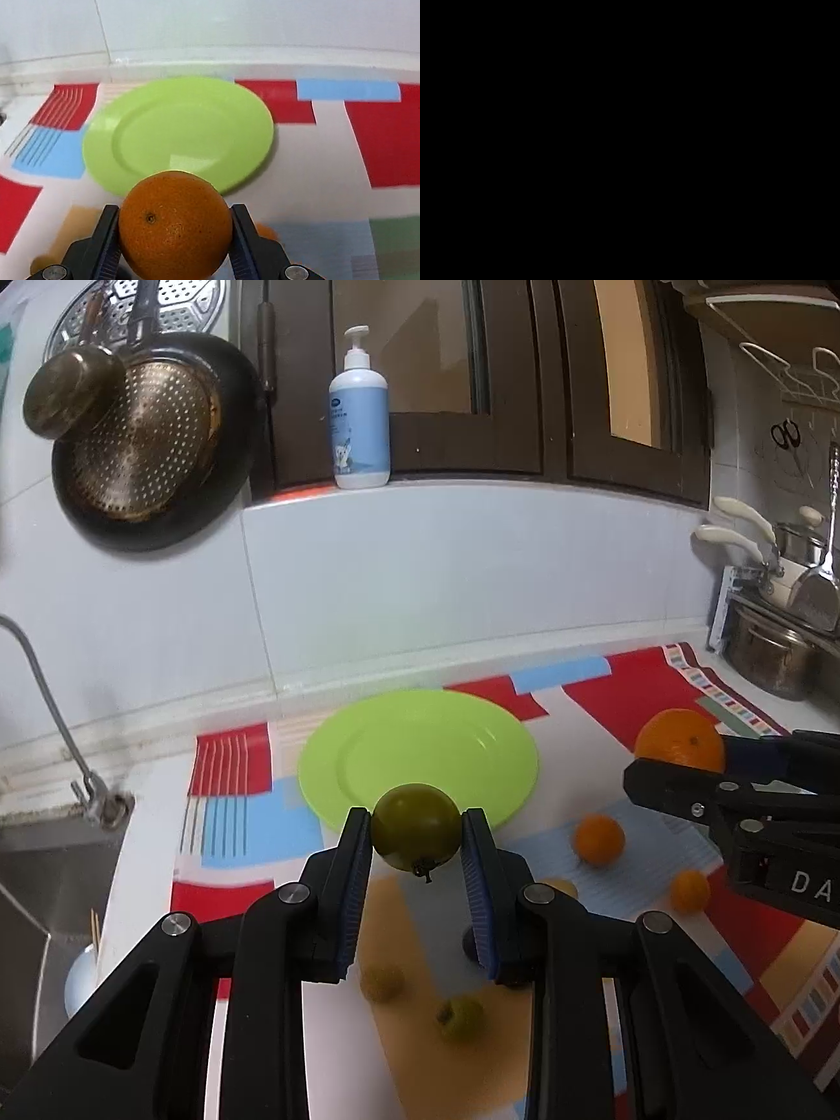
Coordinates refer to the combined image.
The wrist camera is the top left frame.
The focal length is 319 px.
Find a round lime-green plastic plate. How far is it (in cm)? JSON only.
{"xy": [178, 134], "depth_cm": 38.0}
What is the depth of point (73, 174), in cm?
35.7
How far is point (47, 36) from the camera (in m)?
0.48
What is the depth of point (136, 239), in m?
0.10
